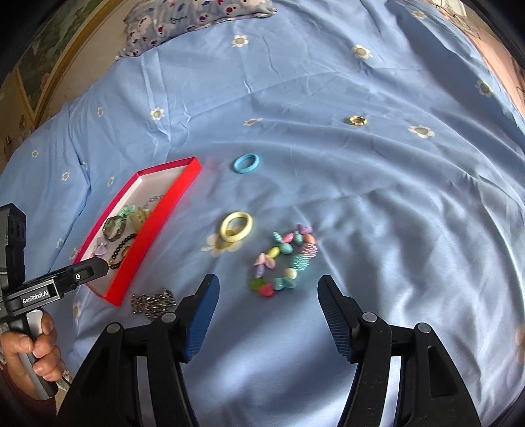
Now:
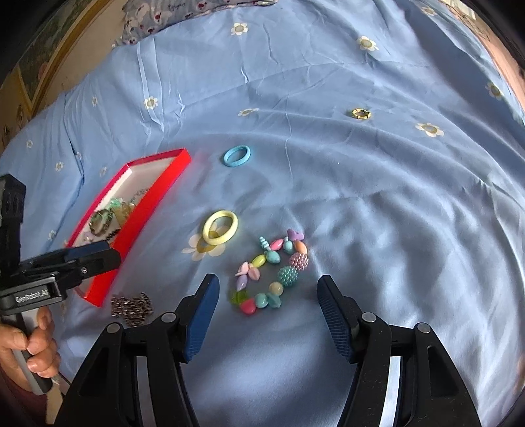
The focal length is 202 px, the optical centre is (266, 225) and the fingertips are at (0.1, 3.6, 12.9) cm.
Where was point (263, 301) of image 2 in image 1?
[280, 284]
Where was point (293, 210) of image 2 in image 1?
[300, 209]
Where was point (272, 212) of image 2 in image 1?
[282, 211]
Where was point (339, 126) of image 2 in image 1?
[338, 134]
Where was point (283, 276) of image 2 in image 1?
[296, 263]
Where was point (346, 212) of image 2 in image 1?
[347, 208]
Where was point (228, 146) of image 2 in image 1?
[237, 154]
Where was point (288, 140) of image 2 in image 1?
[293, 148]
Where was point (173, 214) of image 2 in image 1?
[189, 218]
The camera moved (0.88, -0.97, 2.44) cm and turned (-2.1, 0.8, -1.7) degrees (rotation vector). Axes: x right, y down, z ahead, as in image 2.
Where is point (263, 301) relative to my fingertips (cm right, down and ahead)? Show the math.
Same point in image 1: (280, 284)
Lens distortion: small
With the camera's turn undone = (280, 284) rotated by (2.1, -0.8, 1.7) degrees = (275, 276)
Shift in y = 276 − 301 = -25 px
Pixels from centre = 276 − 225 = 51 px
Depth = (focal length × move down − pixels from centre × move ahead) ÷ shift = (202 × (-0.97) − 51 × 2.44) ÷ (-25) = (-195.94 − 124.44) ÷ (-25) = -320.38 ÷ (-25) = 12.8 cm
Right of the camera ≈ -0.2 cm
Down from the camera ≈ 5.1 cm
Offset = (right, down, depth) − fingertips = (-0.2, 5.1, 12.8) − (0.1, 3.6, 12.9) = (-0.3, 1.5, -0.1) cm
Would closing now pinch that exact spot? maybe
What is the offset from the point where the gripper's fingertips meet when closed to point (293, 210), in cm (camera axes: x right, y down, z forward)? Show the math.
Same point in image 1: (300, 209)
Lens distortion: small
With the camera's turn undone = (300, 209) rotated by (2.1, -0.8, 1.7) degrees = (298, 203)
Shift in y = 203 − 210 = -7 px, too small to triangulate
Depth by eye ≈ 17.4 cm
Right of the camera = (x − centre x) × depth ÷ focal length = (293 − 266) × 17.4 ÷ 202 = 2.3 cm
Down from the camera = (y − centre y) × depth ÷ focal length = (210 − 225) × 17.4 ÷ 202 = -1.3 cm
Offset = (right, down, depth) − fingertips = (2.3, -1.3, 17.4) − (0.1, 3.6, 12.9) = (2.2, -4.9, 4.5) cm
Would closing now pinch that exact spot? no
